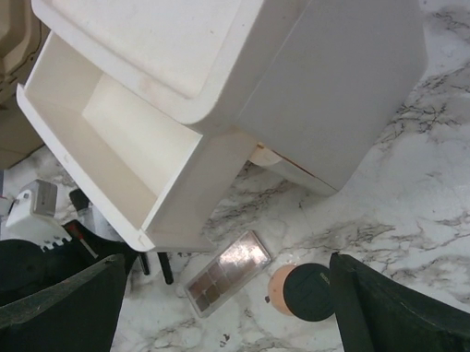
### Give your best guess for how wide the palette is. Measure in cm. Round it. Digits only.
5

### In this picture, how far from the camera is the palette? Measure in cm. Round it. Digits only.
47

